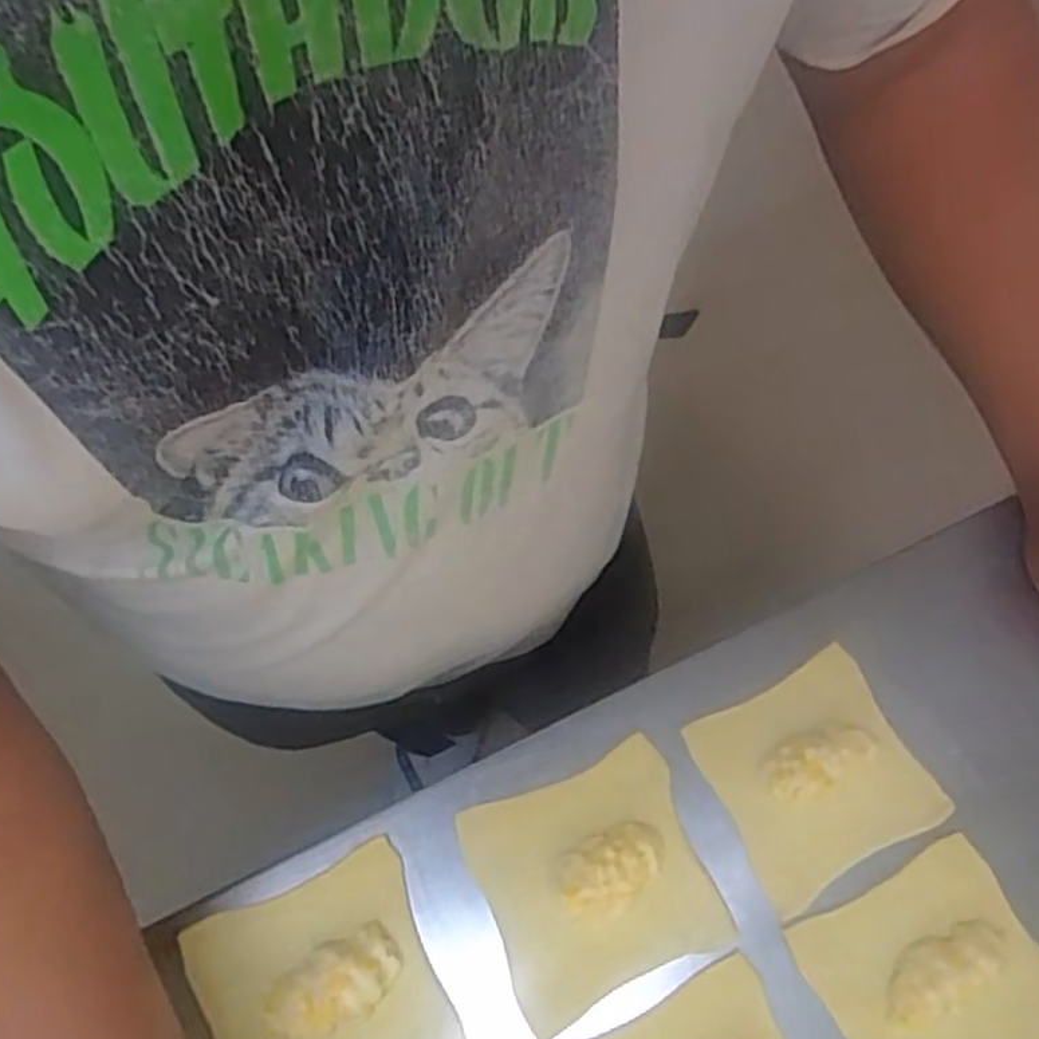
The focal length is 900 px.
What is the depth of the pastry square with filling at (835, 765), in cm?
44.1
